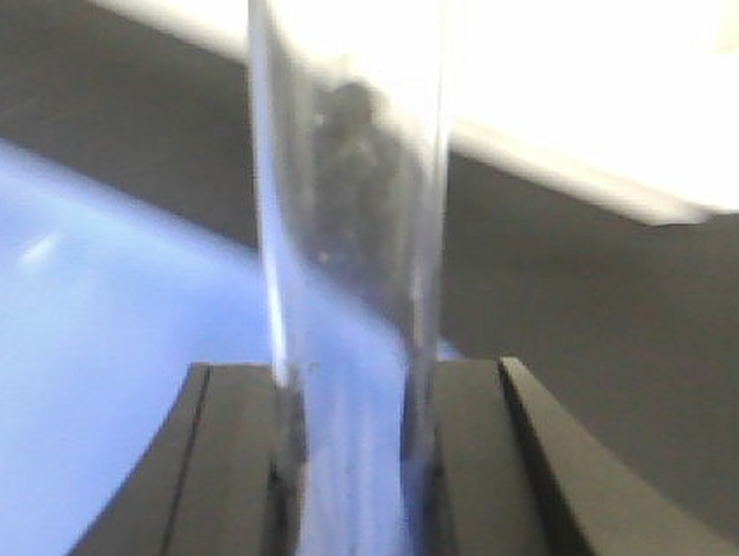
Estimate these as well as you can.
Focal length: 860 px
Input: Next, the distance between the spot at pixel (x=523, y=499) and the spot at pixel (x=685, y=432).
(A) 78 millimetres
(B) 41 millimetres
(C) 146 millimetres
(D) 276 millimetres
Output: (D)
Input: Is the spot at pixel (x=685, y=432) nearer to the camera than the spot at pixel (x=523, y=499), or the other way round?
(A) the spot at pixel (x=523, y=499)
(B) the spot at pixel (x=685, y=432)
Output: (A)
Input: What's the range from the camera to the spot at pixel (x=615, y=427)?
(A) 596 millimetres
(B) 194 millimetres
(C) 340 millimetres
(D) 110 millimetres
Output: (C)
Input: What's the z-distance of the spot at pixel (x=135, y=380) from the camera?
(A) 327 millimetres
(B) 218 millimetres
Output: (A)
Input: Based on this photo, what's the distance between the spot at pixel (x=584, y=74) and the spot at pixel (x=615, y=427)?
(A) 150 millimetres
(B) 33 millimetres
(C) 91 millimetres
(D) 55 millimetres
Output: (A)
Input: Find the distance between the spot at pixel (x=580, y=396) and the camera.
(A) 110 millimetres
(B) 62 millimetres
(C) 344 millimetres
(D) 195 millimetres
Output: (C)
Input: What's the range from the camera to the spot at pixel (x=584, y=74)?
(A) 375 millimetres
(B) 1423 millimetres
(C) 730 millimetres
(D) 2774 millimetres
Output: (A)
